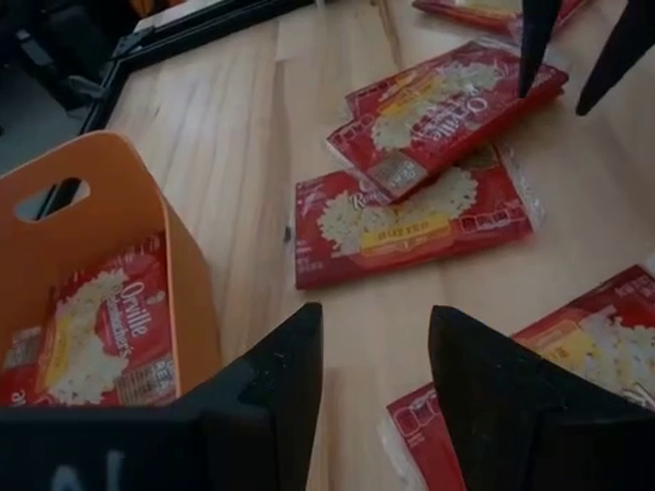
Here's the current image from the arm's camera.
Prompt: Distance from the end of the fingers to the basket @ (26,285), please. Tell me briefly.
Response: Looks like 13.8 inches.

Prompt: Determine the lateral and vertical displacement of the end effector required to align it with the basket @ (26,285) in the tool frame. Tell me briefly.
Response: Shift 10.3 inches to the left and 3.5 inches down.

